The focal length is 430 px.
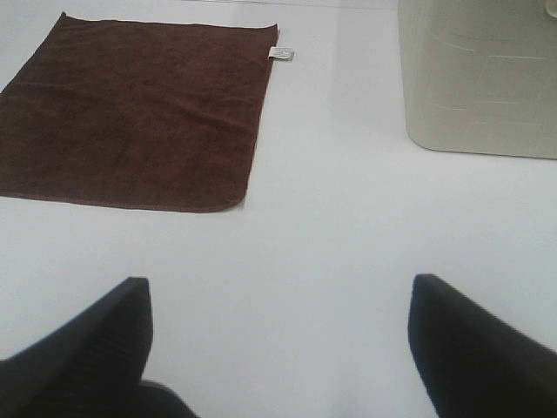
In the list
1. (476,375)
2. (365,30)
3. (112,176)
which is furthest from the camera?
(365,30)

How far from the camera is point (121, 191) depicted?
1.348ft

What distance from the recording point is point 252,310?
1.123ft

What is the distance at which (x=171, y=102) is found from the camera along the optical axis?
18.53 inches

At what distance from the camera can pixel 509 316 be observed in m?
0.33

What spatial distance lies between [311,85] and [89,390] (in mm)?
450

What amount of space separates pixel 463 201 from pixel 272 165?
18.0cm

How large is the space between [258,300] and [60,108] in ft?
0.99

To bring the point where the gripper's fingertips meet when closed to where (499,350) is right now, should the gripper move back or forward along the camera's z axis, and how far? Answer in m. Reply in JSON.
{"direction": "back", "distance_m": 0.040}

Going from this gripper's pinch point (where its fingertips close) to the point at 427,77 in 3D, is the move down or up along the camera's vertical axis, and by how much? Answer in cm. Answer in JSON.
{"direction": "up", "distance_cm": 13.3}

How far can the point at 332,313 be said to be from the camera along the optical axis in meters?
0.34

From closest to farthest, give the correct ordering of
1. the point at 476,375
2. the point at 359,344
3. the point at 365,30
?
the point at 476,375, the point at 359,344, the point at 365,30

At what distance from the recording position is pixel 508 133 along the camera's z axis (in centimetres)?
40.4

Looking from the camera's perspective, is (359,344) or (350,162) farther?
(350,162)

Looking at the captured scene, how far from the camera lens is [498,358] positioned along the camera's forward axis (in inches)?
3.09

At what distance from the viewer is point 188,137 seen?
443 mm

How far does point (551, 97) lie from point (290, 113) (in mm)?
238

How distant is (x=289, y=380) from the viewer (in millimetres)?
312

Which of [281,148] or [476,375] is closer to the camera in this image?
[476,375]

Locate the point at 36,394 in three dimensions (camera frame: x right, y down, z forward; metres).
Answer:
(-0.037, 0.030, 0.066)

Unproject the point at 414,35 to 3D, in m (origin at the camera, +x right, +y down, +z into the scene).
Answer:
(0.130, -0.152, 0.419)

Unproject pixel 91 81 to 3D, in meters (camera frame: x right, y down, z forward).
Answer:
(-0.210, -0.126, 0.492)

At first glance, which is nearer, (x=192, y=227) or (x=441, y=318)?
(x=441, y=318)

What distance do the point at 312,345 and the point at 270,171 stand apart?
170mm

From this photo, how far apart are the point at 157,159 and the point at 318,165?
157 mm

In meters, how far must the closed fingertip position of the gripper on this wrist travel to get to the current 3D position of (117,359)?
0.04

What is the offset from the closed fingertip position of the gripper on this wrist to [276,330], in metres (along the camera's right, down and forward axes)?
(-0.002, 0.073, 0.212)
